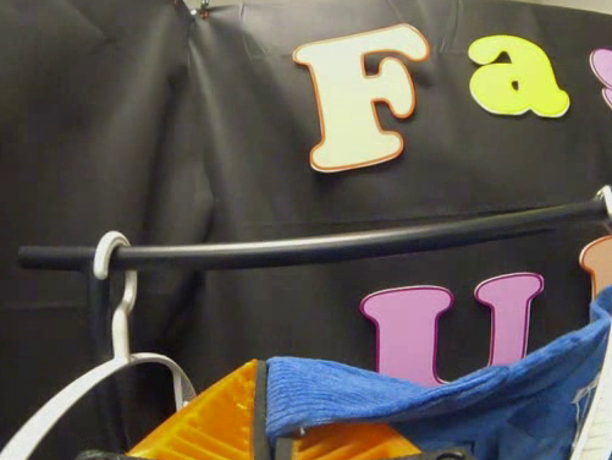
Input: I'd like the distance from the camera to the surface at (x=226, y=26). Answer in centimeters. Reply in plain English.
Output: In this image, the depth of the surface at (x=226, y=26) is roughly 76.7 cm.
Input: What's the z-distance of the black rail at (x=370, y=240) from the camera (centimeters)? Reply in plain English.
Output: The black rail at (x=370, y=240) is at a depth of 22.3 cm.
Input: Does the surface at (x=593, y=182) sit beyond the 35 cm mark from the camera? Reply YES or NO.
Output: YES
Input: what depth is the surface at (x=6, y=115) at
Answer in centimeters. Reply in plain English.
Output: Seen from the camera, the surface at (x=6, y=115) lies at a depth of 24.7 cm.
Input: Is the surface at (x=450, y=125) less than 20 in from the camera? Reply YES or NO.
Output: NO
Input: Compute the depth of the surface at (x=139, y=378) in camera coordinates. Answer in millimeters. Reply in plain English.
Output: Seen from the camera, the surface at (x=139, y=378) lies at a depth of 435 mm.
